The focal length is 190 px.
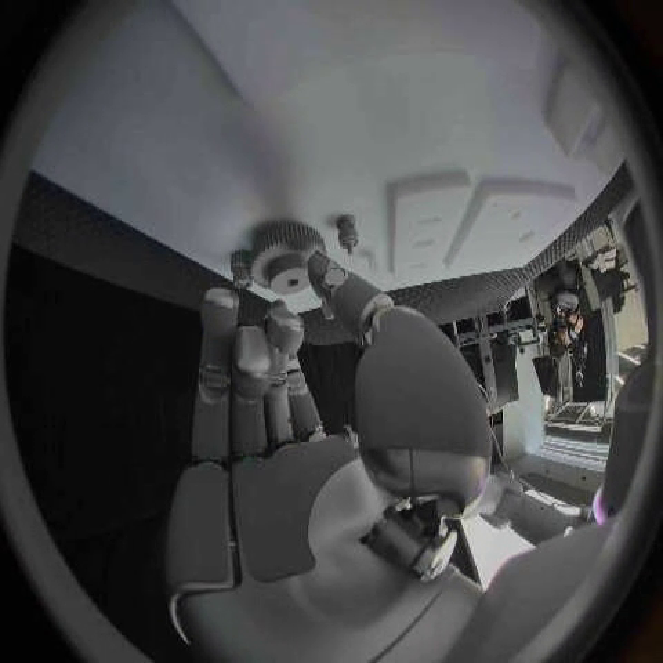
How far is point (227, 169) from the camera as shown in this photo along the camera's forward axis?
0.074m

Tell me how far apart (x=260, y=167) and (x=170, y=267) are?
13.1cm

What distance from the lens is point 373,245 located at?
0.506 feet

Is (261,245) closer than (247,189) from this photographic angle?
No

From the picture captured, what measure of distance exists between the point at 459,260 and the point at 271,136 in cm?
21.1

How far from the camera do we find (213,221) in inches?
4.10

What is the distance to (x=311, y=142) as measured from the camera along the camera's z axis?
0.071m

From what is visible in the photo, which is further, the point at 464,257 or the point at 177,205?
the point at 464,257

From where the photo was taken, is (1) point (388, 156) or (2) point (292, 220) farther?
(2) point (292, 220)

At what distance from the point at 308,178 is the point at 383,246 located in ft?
0.298

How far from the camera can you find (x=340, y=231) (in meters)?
0.121

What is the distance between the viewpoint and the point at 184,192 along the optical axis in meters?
0.077

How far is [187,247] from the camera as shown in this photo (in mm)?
120

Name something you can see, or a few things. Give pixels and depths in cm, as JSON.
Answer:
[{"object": "small peg", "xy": [346, 228], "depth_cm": 11.8}, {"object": "gear", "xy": [286, 264], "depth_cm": 12.2}]

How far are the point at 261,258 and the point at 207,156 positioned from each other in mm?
64

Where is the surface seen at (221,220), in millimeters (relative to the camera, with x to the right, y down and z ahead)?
(-70, -59, 105)

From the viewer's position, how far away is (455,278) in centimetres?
23.2

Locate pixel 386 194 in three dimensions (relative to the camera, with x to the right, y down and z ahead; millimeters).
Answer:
(38, -69, 102)
